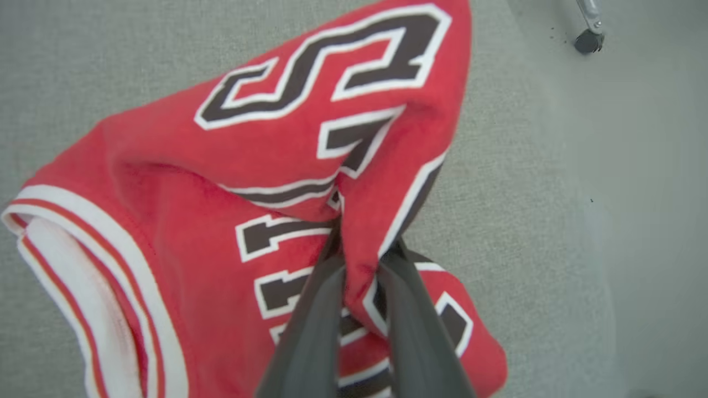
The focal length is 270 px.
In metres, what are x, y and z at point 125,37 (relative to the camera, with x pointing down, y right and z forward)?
(-0.105, -0.147, 0.169)

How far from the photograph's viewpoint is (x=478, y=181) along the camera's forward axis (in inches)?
7.31

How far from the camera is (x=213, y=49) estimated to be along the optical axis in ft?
0.58

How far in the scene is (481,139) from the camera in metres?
0.19

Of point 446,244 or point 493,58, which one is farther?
point 493,58

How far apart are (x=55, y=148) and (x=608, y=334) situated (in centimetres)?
37.2

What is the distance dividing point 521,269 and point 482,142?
0.09 meters

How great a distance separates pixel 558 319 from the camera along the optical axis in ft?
0.59

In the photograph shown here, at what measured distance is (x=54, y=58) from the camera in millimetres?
160

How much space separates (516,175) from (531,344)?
4.43 inches

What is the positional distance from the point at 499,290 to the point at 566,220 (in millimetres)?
74

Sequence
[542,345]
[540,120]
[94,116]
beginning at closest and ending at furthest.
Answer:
[94,116] → [542,345] → [540,120]

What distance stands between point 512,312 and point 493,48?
7.79 inches

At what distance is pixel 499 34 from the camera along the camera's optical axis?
220 millimetres

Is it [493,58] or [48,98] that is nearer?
[48,98]

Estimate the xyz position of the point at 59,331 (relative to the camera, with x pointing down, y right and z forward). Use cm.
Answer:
(7.0, -15.5, 13.6)

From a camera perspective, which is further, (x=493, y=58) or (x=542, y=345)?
(x=493, y=58)

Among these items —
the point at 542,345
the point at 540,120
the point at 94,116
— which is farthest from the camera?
the point at 540,120

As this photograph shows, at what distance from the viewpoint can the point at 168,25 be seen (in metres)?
0.17

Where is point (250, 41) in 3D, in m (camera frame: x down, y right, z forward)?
(-0.106, -0.069, 0.181)

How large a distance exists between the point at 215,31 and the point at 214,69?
30 millimetres

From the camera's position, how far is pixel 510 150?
19.5cm

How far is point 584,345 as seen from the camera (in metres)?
0.18
